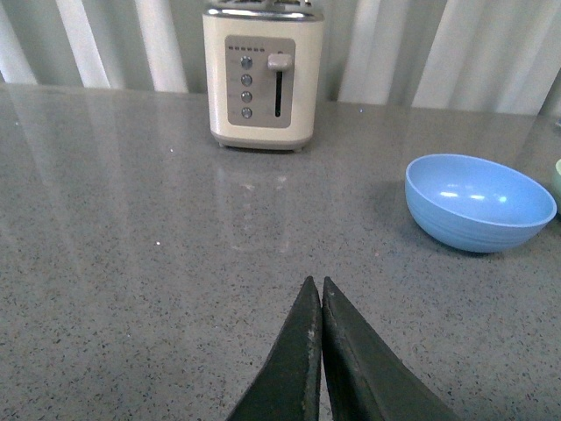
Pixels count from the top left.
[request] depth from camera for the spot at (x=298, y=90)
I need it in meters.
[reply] 0.443 m.
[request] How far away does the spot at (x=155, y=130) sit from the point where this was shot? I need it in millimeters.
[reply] 574 mm.
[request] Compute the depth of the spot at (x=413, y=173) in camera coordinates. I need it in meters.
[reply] 0.370 m.
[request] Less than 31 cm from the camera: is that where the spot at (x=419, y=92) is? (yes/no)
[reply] No.
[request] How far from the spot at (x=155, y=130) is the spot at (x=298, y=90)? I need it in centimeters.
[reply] 26.4 cm.
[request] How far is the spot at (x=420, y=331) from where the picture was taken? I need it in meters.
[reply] 0.258 m.
